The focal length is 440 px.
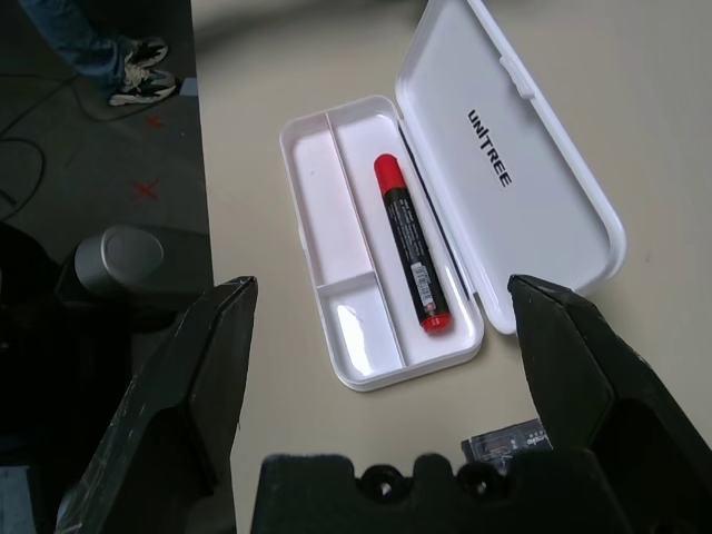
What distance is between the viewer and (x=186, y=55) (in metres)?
1.54

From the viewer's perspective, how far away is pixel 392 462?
226 millimetres

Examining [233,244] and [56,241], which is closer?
[233,244]

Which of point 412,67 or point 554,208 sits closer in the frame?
point 554,208

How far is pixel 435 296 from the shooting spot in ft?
0.79

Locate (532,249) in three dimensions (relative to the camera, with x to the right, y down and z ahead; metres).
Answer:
(0.086, -0.008, 0.208)

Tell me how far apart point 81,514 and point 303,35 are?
0.39 meters

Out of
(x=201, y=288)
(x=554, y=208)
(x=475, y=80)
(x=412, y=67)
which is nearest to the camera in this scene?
(x=554, y=208)

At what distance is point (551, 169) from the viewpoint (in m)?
0.19

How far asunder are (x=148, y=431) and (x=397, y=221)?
210 mm

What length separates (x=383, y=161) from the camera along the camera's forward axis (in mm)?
284

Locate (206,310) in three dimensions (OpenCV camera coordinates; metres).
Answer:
(-0.032, 0.010, 0.098)

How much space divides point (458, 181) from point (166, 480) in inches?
8.79

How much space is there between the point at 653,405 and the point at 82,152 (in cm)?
174.2

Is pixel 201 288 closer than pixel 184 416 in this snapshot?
No

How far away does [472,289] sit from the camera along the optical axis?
0.24 m

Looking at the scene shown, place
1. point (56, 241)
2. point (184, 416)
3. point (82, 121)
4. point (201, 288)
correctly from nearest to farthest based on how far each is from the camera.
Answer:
point (184, 416), point (201, 288), point (56, 241), point (82, 121)

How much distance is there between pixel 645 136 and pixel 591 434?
272 mm

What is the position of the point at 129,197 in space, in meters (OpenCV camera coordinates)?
(-0.683, -0.216, 1.352)

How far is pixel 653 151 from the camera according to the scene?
27.4 centimetres

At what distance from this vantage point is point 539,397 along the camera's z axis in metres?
0.10

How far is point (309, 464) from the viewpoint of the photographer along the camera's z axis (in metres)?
0.06

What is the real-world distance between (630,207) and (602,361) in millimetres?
223
